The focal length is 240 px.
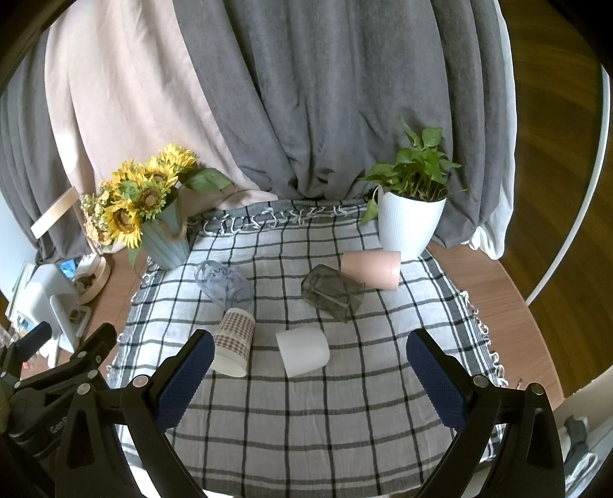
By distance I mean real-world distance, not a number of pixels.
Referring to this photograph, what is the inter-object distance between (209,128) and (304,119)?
0.798 feet

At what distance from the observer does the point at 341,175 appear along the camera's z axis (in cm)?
50.8

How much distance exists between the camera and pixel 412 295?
417mm

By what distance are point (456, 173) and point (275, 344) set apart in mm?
504

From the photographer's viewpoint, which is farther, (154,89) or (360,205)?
(360,205)

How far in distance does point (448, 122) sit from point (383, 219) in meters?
0.260

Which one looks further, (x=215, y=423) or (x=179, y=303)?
(x=179, y=303)

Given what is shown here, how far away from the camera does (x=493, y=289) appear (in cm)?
40.9

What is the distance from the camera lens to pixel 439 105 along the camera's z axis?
0.339m

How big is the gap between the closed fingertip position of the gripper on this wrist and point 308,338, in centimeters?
19.2

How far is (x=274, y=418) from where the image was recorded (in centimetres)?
27.9

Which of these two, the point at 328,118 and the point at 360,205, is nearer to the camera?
the point at 328,118

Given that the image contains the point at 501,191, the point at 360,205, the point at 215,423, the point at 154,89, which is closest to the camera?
the point at 215,423

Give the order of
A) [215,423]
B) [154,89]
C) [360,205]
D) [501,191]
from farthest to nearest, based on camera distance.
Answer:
[360,205], [501,191], [154,89], [215,423]

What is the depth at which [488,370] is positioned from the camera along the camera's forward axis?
283 mm

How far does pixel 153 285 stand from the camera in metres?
0.478

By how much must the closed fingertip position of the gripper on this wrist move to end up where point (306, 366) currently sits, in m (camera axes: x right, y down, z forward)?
(-0.005, 0.104, 0.169)

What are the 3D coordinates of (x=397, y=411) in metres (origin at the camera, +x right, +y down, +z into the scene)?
(0.126, 0.211, 0.271)

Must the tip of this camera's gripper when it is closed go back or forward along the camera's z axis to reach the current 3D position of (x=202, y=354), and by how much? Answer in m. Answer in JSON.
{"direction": "back", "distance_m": 0.036}

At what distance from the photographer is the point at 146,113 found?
14.86 inches

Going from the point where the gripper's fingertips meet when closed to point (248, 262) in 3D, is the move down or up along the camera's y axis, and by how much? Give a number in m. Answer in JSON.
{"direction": "up", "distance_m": 0.038}

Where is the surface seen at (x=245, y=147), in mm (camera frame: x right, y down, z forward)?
(-165, -296, 538)

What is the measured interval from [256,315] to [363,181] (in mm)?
418

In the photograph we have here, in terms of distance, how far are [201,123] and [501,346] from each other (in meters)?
0.809

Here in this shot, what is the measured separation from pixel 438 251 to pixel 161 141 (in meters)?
0.726

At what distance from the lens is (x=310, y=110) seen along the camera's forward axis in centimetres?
44.5

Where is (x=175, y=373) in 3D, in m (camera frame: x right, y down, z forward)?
(-0.049, 0.041, 0.070)
